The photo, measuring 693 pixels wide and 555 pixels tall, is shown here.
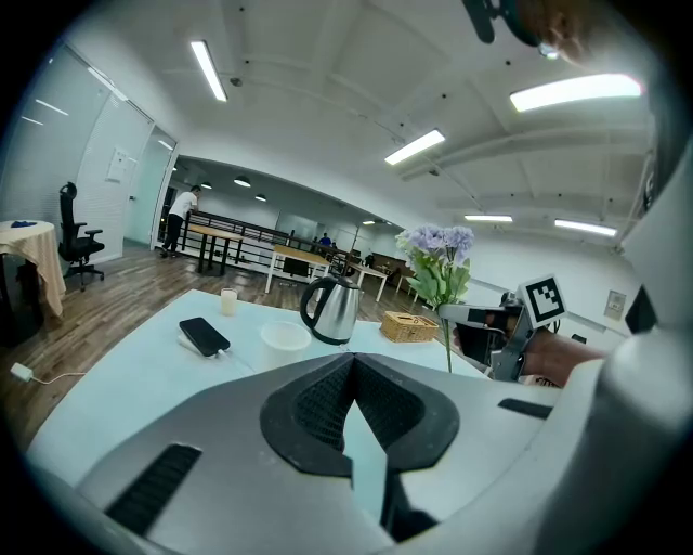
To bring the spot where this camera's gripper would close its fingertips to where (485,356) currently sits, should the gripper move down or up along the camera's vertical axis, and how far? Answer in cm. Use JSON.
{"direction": "down", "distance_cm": 7.9}

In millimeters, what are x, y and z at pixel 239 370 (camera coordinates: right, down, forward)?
(-241, 208, 289)

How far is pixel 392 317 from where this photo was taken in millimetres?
709

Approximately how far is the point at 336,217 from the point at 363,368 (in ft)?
17.262

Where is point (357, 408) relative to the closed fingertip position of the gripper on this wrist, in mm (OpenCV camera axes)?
(9, 235, 188)

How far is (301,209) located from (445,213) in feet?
14.561

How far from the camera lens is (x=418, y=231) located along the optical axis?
25.5cm

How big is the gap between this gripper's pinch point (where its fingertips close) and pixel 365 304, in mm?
3537

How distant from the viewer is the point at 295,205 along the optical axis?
14.835ft

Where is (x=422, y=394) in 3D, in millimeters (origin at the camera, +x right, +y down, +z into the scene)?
(31, 50, 57)

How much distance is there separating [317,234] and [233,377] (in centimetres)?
496.3

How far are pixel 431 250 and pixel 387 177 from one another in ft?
13.988

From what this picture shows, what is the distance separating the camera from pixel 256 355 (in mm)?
355

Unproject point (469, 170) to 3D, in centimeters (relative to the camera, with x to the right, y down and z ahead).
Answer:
(240.0, -211.1, 253.4)

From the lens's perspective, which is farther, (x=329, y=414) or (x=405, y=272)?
(x=405, y=272)

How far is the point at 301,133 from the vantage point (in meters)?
2.709

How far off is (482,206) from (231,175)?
6794mm

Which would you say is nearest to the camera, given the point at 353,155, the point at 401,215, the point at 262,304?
the point at 262,304

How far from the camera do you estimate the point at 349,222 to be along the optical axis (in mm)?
5122

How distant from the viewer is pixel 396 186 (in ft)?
12.630

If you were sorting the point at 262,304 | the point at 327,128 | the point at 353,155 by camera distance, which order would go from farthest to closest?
the point at 353,155 → the point at 327,128 → the point at 262,304

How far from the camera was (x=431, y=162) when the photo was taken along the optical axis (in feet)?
7.517

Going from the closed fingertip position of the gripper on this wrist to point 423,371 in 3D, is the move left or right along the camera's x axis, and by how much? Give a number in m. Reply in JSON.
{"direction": "right", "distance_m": 0.032}

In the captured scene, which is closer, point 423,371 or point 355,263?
point 423,371

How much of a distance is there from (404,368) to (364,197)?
13.370 feet

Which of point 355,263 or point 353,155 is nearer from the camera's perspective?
point 353,155

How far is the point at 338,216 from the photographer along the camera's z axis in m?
4.994
